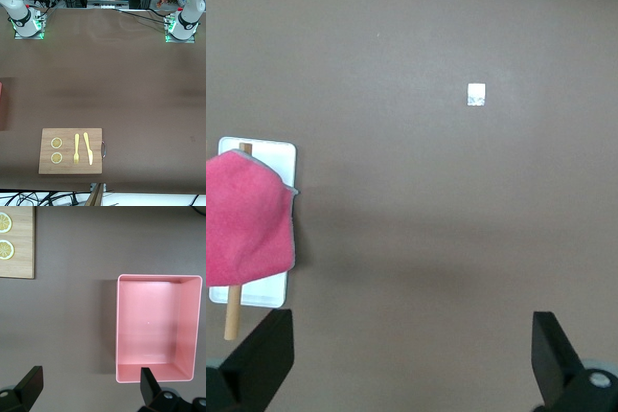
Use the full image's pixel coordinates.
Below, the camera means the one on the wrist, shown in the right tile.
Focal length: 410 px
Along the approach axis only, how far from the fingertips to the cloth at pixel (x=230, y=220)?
Approximately 0.290 meters
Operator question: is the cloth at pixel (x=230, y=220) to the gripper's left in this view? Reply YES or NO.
YES
